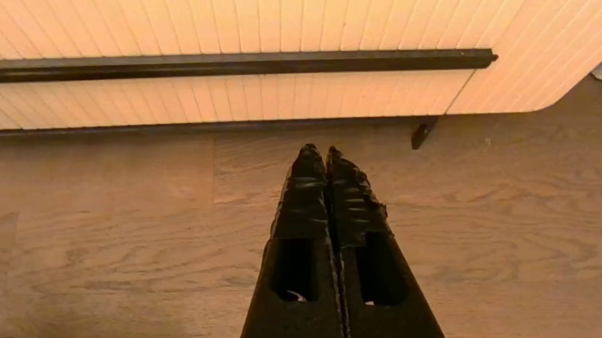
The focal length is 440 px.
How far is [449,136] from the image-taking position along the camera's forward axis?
2.365ft

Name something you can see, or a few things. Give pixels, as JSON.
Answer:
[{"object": "wooden floor", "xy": [115, 227]}]

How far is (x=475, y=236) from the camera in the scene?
658mm

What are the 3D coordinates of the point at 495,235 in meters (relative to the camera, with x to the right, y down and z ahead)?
(0.288, 0.099, 0.660)

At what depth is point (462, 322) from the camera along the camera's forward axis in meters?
0.612

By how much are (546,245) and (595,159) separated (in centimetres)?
17.0

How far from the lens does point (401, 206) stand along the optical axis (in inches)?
26.41

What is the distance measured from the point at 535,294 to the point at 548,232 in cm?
9.6

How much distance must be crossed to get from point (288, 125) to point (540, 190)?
1.313ft

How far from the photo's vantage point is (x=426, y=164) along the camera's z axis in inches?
27.54

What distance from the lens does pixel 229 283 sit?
0.608 m

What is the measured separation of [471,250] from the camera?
25.63 inches

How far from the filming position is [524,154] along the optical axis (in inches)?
28.03

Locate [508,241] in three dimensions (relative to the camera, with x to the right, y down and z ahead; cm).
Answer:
(30.5, 10.8, 65.7)

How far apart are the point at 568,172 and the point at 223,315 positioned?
1.862 ft
